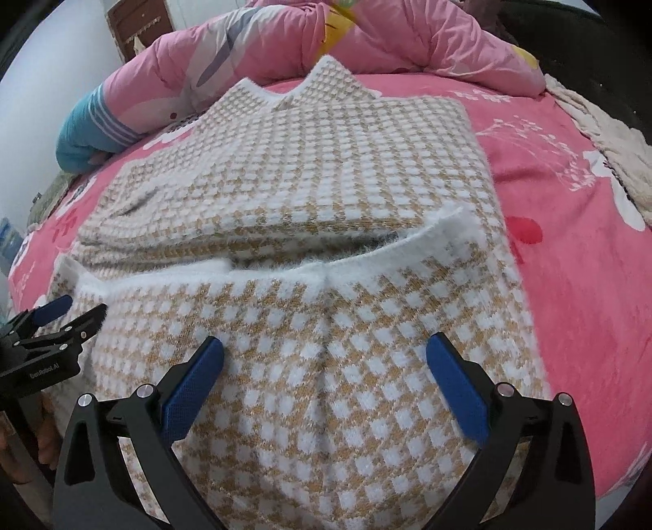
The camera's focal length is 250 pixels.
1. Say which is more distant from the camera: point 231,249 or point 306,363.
Point 231,249.
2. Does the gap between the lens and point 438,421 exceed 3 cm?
Yes.
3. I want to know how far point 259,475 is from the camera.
Approx. 7.6 cm.
